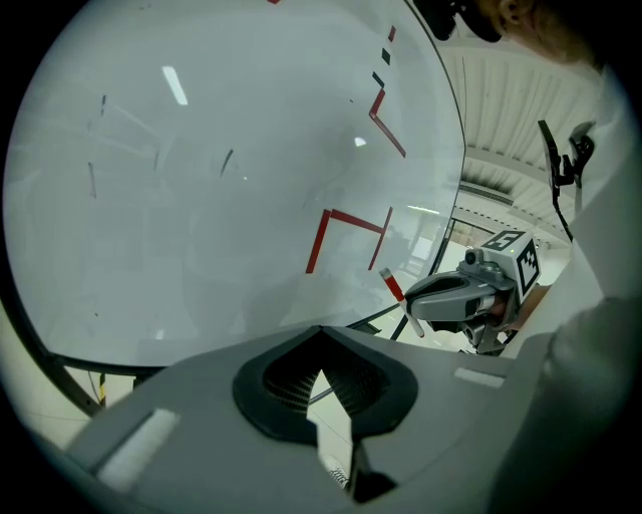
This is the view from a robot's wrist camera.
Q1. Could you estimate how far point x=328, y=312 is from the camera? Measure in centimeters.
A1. Roughly 25.2 cm

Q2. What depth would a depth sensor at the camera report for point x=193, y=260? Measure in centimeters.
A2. Roughly 10.5 cm

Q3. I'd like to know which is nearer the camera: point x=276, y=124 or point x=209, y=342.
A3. Point x=276, y=124

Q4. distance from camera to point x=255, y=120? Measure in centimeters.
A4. Roughly 9.2 cm

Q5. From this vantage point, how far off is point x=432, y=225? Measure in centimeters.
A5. Roughly 46.1 cm

